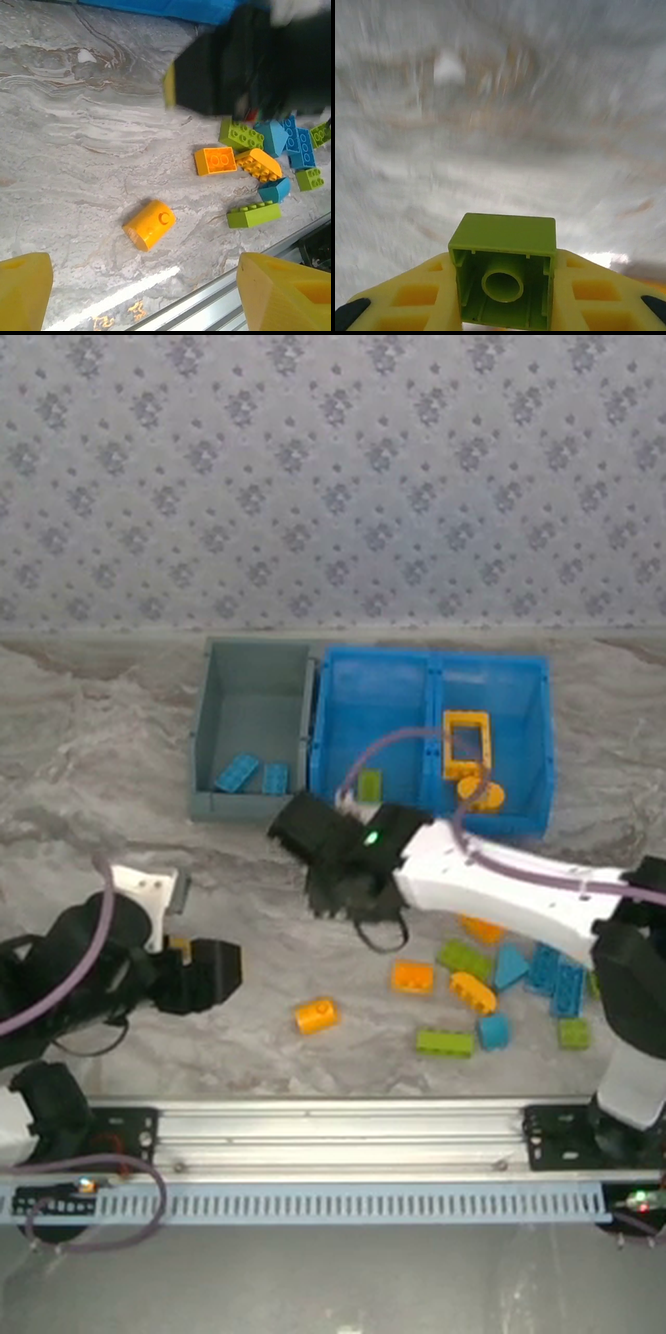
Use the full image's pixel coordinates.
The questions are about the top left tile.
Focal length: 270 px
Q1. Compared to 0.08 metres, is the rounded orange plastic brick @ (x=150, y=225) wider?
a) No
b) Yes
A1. a

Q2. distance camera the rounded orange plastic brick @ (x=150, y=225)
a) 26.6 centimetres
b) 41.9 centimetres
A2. a

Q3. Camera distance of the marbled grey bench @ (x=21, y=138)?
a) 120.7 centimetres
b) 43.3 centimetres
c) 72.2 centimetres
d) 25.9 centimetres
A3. d

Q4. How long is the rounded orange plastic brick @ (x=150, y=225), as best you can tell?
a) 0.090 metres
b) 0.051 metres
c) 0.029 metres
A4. b

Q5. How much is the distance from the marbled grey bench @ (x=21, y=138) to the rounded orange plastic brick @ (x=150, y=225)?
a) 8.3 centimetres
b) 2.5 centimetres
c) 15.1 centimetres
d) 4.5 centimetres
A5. c

